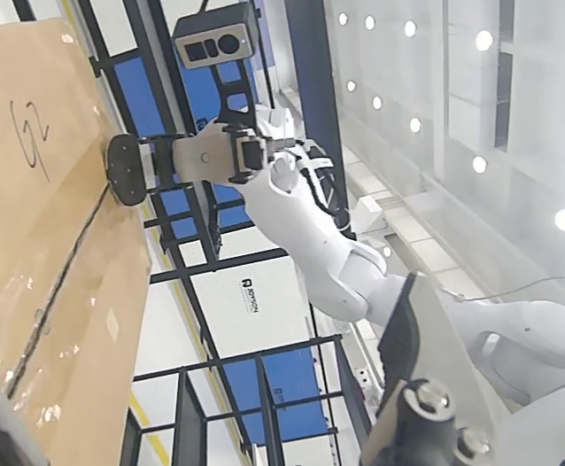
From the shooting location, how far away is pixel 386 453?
0.243 ft

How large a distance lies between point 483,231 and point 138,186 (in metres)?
5.875

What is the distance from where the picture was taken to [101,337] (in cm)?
24.6

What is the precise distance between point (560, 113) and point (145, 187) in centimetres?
538.4

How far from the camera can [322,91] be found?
938mm

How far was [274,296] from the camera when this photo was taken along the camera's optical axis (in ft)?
12.318

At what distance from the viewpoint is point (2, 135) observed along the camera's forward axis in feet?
0.587

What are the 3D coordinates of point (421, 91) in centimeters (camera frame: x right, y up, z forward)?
(182.2, 187.7, 615.5)

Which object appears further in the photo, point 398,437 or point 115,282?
point 115,282

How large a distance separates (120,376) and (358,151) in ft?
22.407

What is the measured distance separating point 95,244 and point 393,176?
6545 mm

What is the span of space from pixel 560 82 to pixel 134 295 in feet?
17.754

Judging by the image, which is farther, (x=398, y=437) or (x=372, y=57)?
(x=372, y=57)

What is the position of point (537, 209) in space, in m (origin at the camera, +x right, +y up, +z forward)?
(2.793, 0.251, 5.209)

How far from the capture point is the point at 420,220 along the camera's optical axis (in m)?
6.249

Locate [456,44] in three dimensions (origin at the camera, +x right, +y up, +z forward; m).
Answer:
(2.003, 2.185, 5.430)

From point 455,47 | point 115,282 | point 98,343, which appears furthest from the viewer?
point 455,47

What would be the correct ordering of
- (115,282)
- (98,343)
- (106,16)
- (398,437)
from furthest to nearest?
1. (106,16)
2. (115,282)
3. (98,343)
4. (398,437)

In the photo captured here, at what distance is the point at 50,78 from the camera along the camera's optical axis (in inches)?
10.22

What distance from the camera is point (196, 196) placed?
1.026 m

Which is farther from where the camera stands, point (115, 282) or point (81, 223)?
point (115, 282)

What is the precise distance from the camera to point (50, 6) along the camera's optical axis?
236.1 cm

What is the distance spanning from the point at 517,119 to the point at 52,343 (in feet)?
18.881
